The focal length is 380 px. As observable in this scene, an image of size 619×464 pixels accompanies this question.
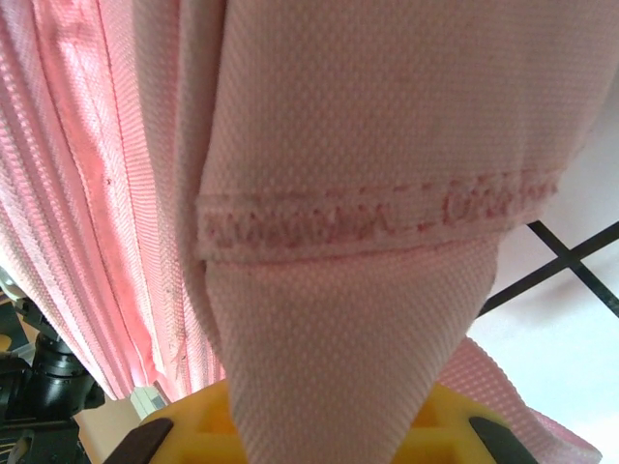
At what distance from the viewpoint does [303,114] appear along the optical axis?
0.152ft

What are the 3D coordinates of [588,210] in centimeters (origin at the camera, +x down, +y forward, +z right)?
(-0.7, 10.8, 8.0)

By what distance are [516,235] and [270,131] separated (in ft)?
0.354

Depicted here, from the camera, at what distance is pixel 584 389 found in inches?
4.97

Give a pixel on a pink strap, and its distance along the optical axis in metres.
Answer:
[358,290], 0.053 metres

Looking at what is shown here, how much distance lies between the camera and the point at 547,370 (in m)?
0.133

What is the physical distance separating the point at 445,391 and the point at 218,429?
41mm

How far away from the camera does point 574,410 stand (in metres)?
0.131

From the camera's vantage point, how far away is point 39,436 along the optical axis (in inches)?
13.22

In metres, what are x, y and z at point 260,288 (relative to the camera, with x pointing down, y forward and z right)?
(0.007, 0.052, -0.007)

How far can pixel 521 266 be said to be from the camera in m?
0.127

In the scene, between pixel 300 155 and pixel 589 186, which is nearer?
pixel 300 155

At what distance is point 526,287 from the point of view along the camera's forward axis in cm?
12.8

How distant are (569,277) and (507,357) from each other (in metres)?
0.042

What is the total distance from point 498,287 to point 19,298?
1.263 ft

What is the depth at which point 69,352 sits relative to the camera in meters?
0.351

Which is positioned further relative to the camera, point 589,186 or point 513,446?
point 589,186

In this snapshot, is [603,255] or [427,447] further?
[603,255]
